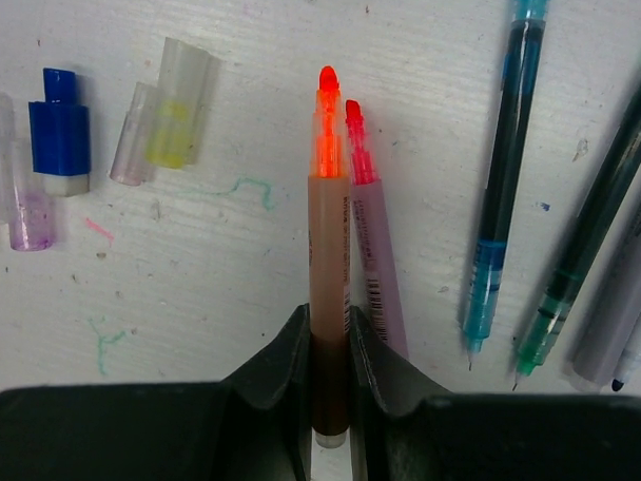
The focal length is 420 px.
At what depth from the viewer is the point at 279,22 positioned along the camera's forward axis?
0.425 feet

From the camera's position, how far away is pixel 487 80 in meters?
0.126

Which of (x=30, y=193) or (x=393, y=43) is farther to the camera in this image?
(x=30, y=193)

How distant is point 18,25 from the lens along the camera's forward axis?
13.9 cm

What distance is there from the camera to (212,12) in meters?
0.131

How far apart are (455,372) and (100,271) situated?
0.455ft

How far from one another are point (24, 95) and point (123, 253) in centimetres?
6.3

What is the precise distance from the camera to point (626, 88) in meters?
0.122

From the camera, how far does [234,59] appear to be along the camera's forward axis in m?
0.134

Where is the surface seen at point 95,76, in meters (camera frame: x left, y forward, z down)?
(0.075, 0.140, -0.055)

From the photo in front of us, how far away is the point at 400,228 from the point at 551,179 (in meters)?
0.051

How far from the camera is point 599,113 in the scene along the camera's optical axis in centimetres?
12.5

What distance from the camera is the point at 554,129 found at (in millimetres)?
127

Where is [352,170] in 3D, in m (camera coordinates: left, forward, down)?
(-0.010, 0.134, -0.023)

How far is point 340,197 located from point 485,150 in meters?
0.059

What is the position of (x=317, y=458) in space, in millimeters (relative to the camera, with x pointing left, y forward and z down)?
(1, 168, 89)

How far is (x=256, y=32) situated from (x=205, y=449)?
0.128 m

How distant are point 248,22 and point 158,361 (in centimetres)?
12.8

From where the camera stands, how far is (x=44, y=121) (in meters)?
0.133

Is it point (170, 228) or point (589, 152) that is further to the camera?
point (170, 228)

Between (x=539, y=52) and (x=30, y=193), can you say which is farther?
(x=30, y=193)
